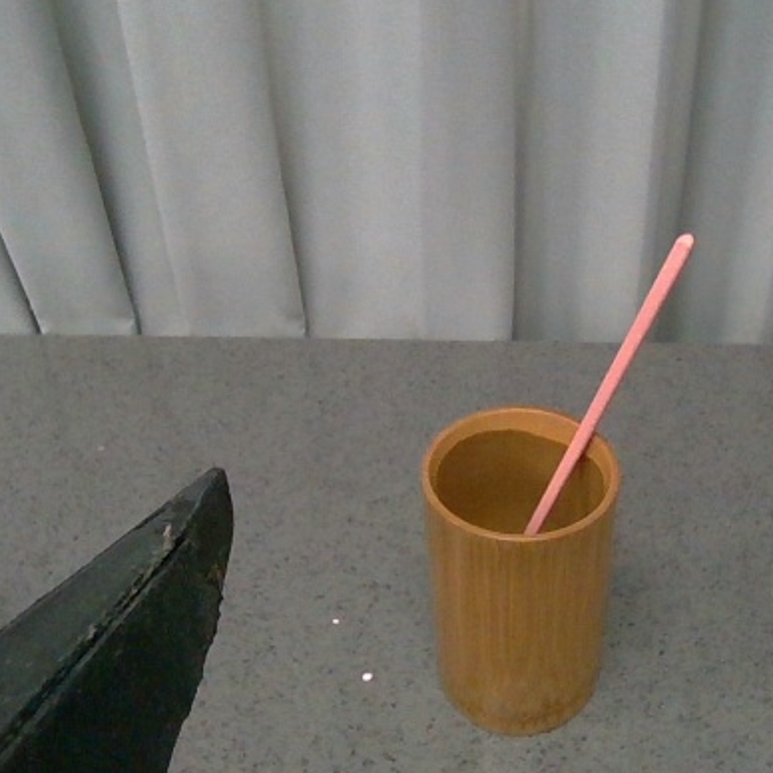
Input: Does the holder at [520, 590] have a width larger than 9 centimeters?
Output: No.
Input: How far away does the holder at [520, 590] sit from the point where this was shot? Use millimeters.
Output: 313 millimeters.
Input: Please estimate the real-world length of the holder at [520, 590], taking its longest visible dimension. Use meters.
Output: 0.149 meters.
